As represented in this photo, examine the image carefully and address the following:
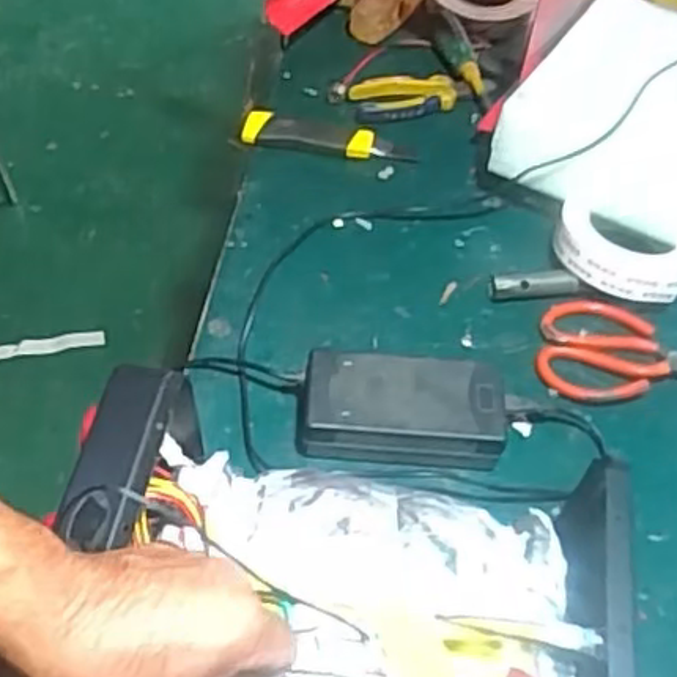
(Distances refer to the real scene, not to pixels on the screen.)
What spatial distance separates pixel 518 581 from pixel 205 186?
1.393 meters

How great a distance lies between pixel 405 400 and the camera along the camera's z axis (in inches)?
27.68

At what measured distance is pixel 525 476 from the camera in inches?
28.52

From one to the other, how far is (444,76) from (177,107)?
1151mm

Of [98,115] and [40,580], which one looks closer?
[40,580]

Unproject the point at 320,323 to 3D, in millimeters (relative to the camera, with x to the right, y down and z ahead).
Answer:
(-16, -13, 794)

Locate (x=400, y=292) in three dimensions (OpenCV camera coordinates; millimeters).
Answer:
(53, -41, 822)

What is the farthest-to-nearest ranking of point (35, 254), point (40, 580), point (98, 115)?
1. point (98, 115)
2. point (35, 254)
3. point (40, 580)

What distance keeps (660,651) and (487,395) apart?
205mm

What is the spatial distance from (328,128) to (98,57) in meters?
1.401

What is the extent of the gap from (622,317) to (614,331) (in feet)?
0.063

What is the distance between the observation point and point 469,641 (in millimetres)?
540

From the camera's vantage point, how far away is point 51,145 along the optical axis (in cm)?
197.2

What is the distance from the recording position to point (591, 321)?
816 mm

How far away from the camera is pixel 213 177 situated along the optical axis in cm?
186.5

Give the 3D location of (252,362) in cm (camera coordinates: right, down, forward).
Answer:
(-6.9, 1.9, 75.9)

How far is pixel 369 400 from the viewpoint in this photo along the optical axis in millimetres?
701

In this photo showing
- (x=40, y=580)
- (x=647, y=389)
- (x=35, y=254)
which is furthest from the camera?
(x=35, y=254)

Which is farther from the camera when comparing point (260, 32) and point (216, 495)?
point (260, 32)

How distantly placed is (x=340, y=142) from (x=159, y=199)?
0.985 metres

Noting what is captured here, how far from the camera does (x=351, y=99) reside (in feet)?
3.175

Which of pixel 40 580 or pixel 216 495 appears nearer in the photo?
pixel 40 580

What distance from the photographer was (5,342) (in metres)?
1.615
